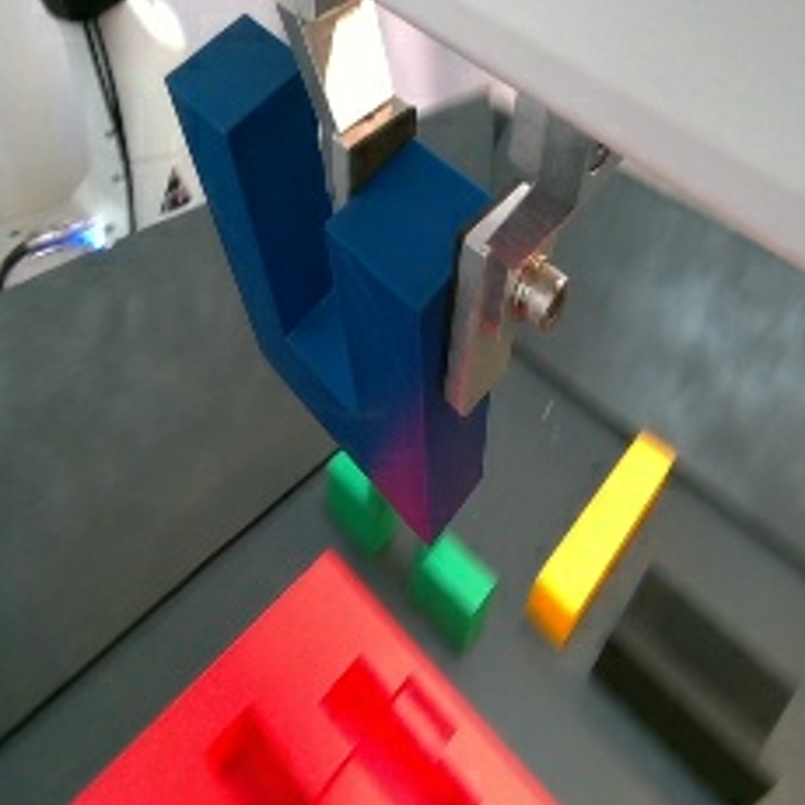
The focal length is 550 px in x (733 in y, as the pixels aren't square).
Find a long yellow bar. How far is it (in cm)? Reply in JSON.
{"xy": [575, 572], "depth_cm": 44.9}
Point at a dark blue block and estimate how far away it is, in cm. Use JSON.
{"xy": [355, 309], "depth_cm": 14.2}
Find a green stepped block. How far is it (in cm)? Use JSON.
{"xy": [449, 582], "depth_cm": 42.4}
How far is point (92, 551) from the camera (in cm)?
40.7
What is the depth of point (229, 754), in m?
0.350
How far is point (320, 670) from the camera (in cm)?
36.4
